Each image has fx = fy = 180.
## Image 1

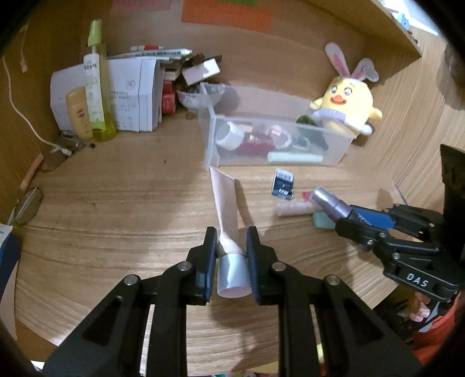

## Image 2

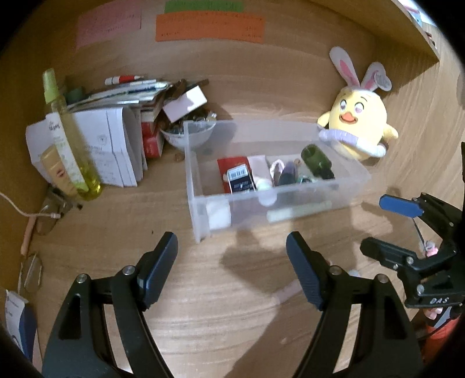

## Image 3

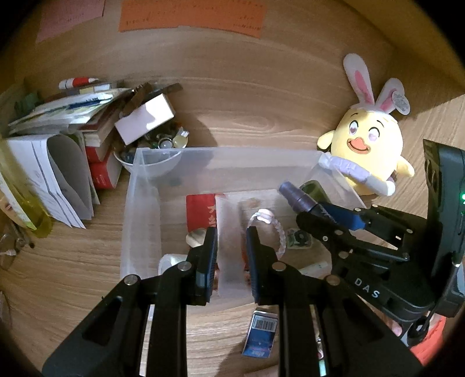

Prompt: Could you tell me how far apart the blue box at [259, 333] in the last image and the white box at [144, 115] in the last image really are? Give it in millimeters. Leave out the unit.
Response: 264

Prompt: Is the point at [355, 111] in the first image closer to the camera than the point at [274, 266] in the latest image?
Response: no

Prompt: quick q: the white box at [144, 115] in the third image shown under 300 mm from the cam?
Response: yes

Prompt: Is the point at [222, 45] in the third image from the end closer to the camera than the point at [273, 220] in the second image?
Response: no

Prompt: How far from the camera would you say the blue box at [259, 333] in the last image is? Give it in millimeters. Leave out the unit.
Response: 126

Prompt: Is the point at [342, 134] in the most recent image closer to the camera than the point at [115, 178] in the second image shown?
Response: no

